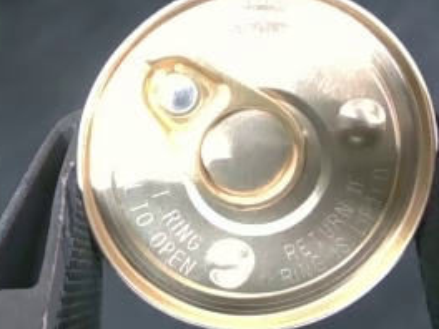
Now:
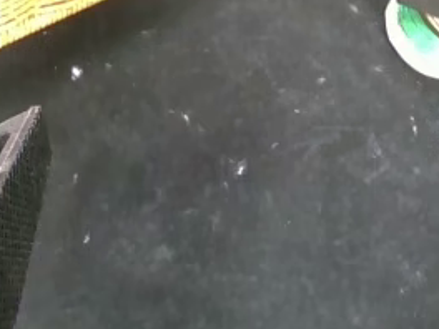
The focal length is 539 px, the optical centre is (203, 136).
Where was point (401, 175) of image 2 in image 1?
hidden
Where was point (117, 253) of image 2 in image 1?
out of view
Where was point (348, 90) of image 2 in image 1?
hidden
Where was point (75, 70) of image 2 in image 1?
out of view
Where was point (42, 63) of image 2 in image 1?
out of view
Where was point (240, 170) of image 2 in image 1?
hidden
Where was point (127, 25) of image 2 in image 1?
out of view
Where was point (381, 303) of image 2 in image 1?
out of view
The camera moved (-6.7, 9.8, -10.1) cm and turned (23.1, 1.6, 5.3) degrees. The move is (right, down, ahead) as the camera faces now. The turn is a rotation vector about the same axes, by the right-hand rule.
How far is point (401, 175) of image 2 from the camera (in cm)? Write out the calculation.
In image 1: hidden, so can't triangulate
Depth by eye ≈ 27.3 cm
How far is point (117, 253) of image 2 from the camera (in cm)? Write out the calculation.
In image 1: out of view, so can't triangulate
Depth by eye ≈ 23.1 cm
